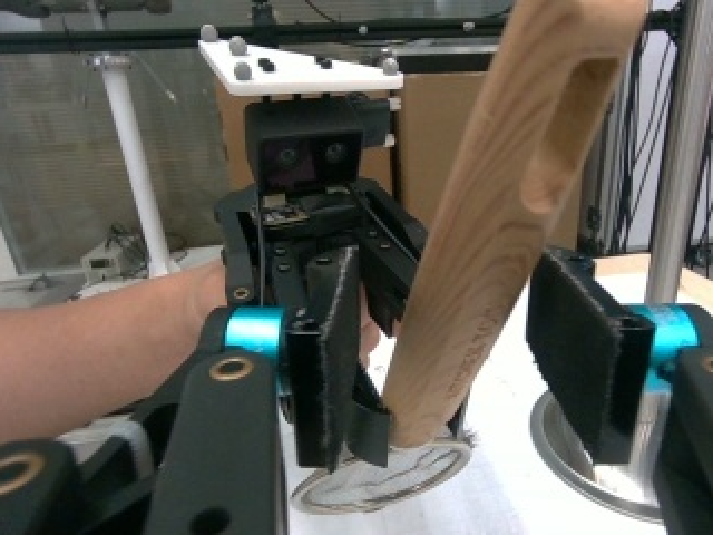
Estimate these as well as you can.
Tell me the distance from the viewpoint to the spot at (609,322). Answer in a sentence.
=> It's 2.9in away.
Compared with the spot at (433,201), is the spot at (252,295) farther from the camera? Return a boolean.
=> False
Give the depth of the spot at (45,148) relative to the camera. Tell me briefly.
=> Depth: 92.7in.
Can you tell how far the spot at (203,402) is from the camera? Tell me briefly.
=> Maybe 2.5in.
